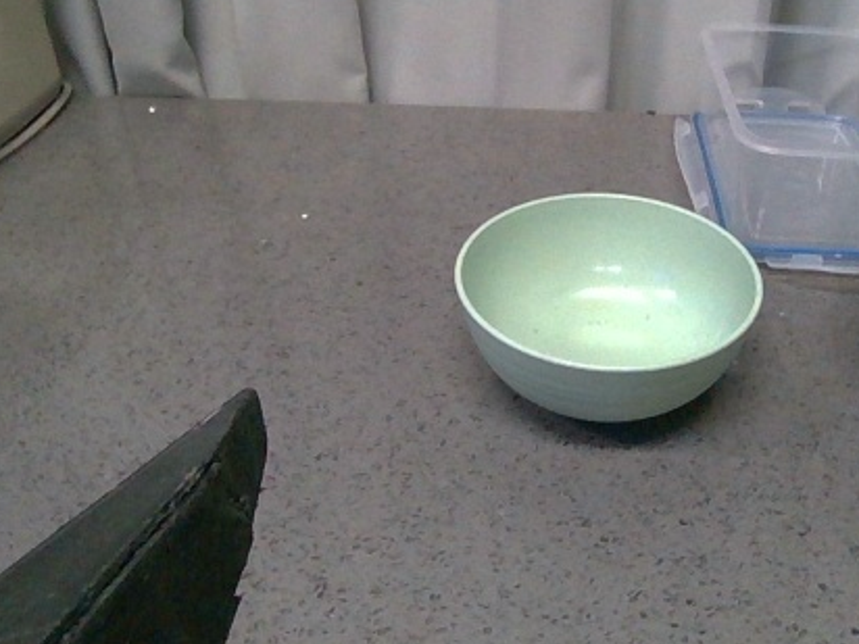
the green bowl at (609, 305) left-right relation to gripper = Right.
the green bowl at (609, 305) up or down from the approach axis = Down.
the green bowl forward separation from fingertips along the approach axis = 27.2 centimetres.
